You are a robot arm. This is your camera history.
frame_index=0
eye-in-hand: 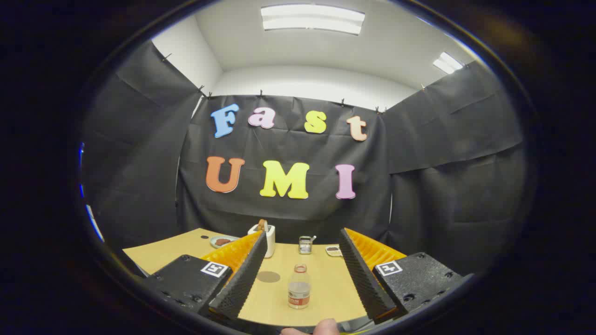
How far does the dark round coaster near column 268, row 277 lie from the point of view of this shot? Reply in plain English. About 44.3 centimeters.
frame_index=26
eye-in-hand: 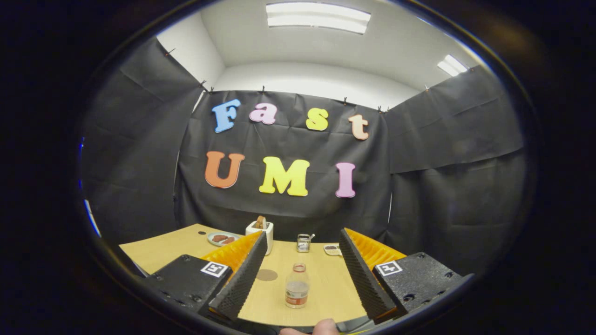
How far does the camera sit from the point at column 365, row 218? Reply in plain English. Estimated at 103.9 centimeters.
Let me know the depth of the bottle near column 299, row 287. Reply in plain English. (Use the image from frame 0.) Around 27.8 centimeters.
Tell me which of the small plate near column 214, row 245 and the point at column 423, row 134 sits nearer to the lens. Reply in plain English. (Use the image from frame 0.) Looks like the small plate near column 214, row 245.
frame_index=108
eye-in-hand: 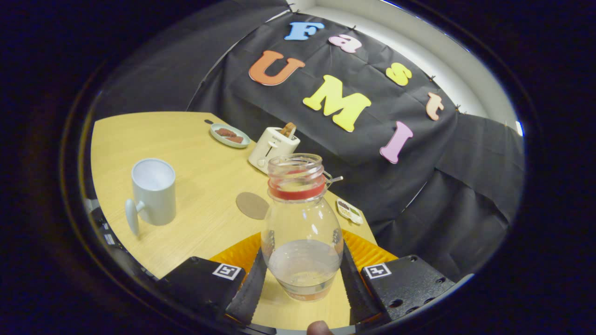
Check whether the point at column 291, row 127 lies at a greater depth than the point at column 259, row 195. Yes.
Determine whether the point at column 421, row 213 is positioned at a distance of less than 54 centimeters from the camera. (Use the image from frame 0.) No.
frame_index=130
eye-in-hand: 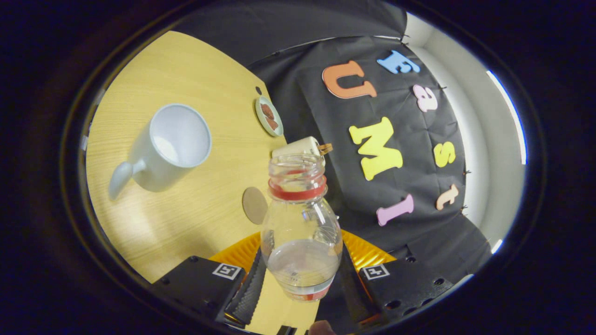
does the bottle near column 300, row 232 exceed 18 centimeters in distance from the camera No.
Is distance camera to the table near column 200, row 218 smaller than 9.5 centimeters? No.
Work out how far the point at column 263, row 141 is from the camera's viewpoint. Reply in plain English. The depth is 50.1 centimeters.
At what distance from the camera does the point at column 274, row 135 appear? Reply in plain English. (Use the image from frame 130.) 56.7 centimeters or so.
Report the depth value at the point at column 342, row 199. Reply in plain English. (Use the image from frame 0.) Looks like 106.9 centimeters.
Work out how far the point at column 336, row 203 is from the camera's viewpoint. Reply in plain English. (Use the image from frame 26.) Estimated at 104.6 centimeters.
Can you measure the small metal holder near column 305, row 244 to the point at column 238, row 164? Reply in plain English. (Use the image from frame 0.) 83.1 centimeters or so.
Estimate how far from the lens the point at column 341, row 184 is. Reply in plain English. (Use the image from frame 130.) Approximately 82.9 centimeters.
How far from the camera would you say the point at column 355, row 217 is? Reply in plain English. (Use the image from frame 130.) Looks like 85.1 centimeters.
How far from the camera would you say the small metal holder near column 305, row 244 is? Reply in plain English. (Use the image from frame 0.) Estimated at 73.6 centimeters.
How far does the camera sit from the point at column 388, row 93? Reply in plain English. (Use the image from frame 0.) That's 169.4 centimeters.
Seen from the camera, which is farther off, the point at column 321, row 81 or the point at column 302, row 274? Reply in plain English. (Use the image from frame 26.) Farther: the point at column 321, row 81
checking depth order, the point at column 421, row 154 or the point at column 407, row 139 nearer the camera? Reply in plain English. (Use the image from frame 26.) The point at column 421, row 154 is closest.
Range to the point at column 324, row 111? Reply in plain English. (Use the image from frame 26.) Its depth is about 130.5 centimeters.
